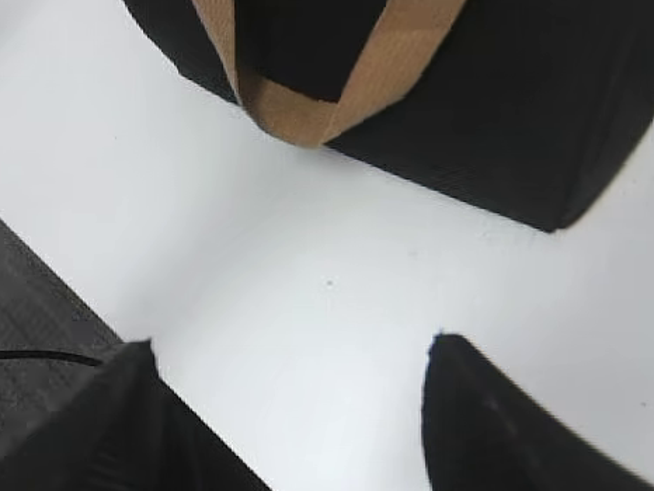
### how far away is point (560,240) from the camera in this shot
roughly 33.6 centimeters

### how far away is point (272,272) from the camera in this shot
roughly 37.1 centimeters

### how far away is point (556,320) from the camera in this shot
roughly 32.9 centimeters

